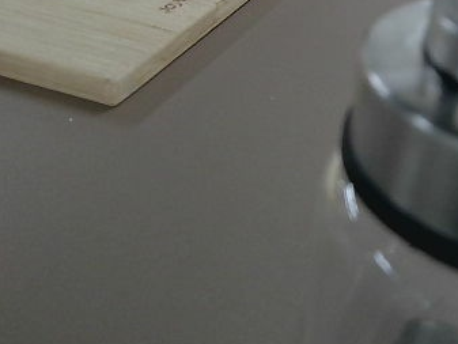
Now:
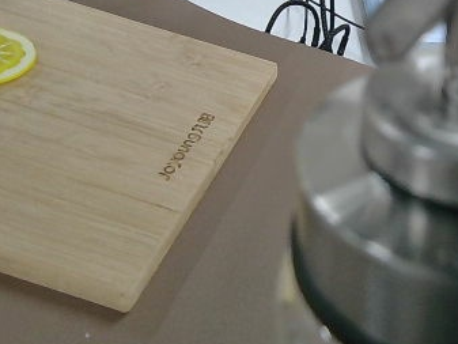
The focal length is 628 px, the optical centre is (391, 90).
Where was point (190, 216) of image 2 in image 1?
[190, 49]
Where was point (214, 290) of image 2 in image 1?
[205, 98]
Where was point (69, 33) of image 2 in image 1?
out of view
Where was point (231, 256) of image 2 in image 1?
[227, 76]
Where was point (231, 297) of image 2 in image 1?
[223, 103]
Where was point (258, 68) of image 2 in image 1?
out of view
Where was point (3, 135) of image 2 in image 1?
out of view
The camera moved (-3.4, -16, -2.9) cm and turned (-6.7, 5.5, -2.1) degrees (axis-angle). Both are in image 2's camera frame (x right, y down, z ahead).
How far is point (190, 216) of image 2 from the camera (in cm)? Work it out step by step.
In image 1: (190, 49)
Lens distortion: small
With the camera's turn undone = (190, 49) rotated by (6.7, -5.5, 2.1) degrees = (121, -38)
Shift in y = -38 - 216 = -254 px
Pixels from centre = -38 - 90 = -128 px
Depth = (focal length * move down - pixels from centre * move ahead) / shift = (628 * (-16) - (-128) * (-2.9)) / (-254) = (-10048 - 371.2) / (-254) = -10419.2 / (-254) = 41.0 cm
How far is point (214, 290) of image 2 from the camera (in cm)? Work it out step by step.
In image 1: (205, 98)
Lens distortion: small
With the camera's turn undone = (205, 98) rotated by (6.7, -5.5, 2.1) degrees = (137, 15)
Shift in y = 15 - 290 = -275 px
Pixels from centre = 15 - 90 = -75 px
Depth = (focal length * move down - pixels from centre * move ahead) / shift = (628 * (-16) - (-75) * (-2.9)) / (-275) = (-10048 - 217.5) / (-275) = -10265.5 / (-275) = 37.3 cm
